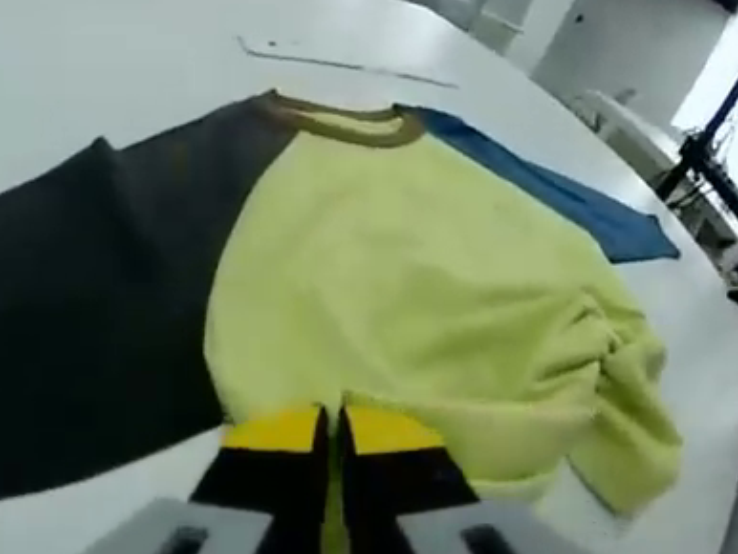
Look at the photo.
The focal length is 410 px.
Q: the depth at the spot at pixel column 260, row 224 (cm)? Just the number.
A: 18.1
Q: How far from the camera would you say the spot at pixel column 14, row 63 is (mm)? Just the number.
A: 189
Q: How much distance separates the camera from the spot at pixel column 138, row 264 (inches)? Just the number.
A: 5.7
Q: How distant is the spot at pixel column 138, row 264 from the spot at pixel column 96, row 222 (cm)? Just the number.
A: 3.2
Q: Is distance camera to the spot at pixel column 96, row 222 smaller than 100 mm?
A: no
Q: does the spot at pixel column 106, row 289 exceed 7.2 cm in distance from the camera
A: yes
